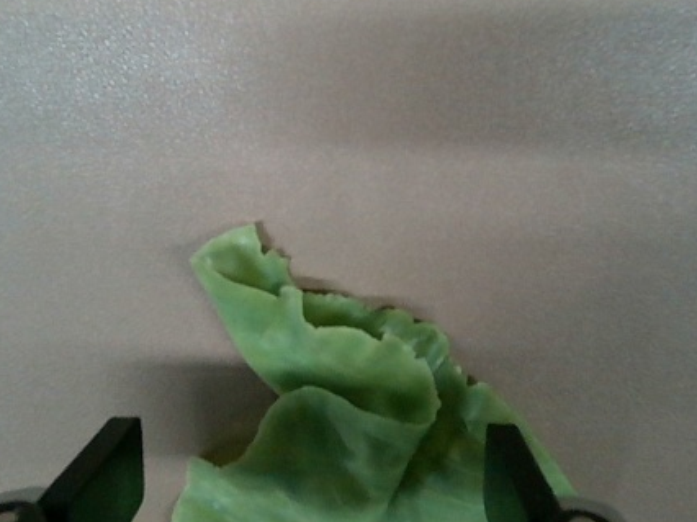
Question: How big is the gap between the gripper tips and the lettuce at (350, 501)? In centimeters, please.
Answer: 1.6 cm.

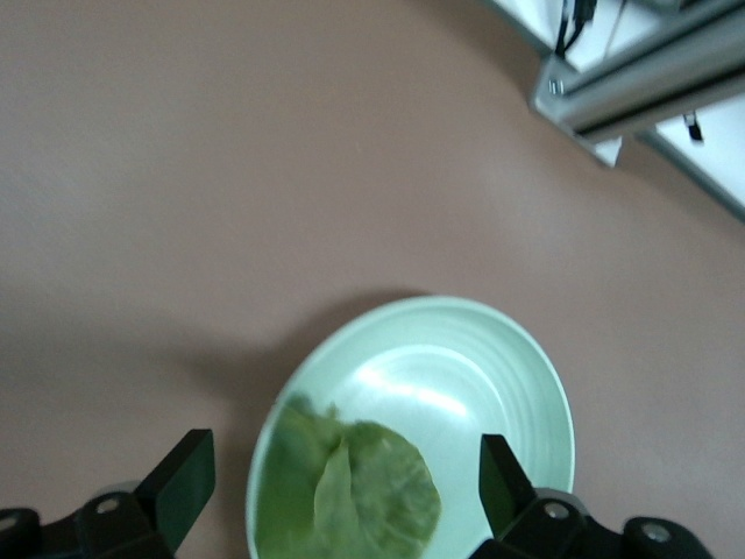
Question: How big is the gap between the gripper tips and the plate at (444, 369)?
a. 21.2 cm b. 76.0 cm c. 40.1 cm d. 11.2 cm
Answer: d

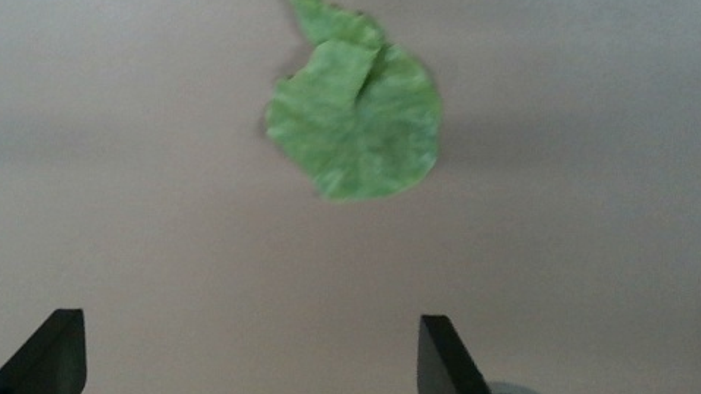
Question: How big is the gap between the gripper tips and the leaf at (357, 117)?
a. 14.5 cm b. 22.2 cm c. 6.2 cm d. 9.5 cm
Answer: b

